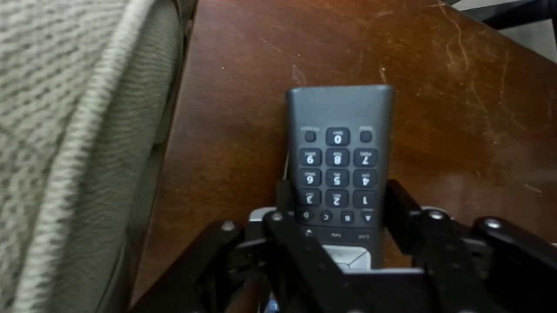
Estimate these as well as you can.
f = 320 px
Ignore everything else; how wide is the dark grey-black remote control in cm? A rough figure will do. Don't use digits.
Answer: Five centimetres
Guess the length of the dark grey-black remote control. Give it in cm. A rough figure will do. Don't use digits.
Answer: Seven centimetres
